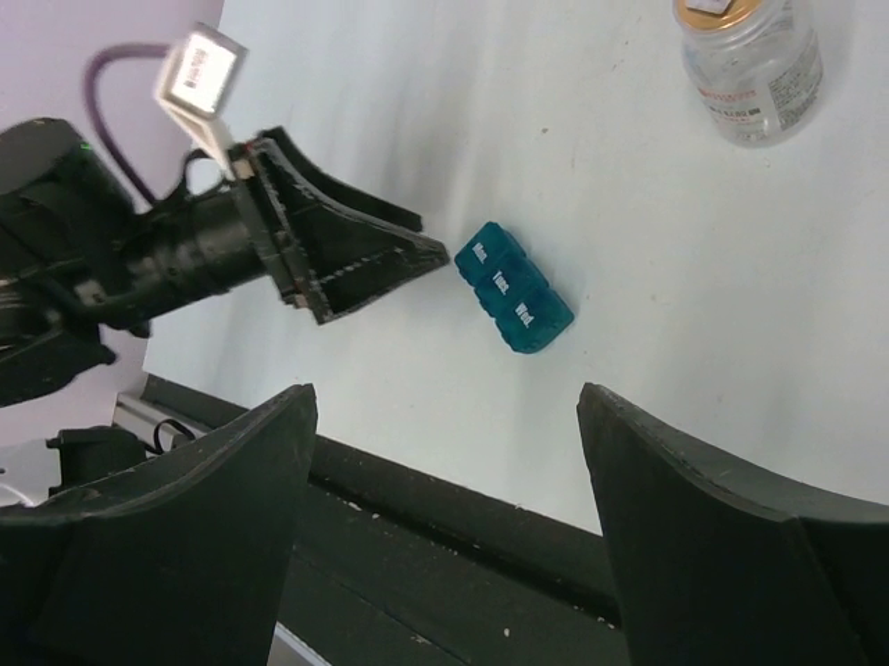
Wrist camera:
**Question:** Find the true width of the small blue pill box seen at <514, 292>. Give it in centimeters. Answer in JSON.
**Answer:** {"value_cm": 4.0}

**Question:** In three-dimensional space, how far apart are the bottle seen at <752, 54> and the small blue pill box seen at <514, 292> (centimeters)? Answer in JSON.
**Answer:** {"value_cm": 16.2}

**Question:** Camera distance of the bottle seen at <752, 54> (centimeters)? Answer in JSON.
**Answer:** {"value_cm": 22.2}

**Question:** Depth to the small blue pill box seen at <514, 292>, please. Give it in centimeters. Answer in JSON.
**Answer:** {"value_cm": 32.6}

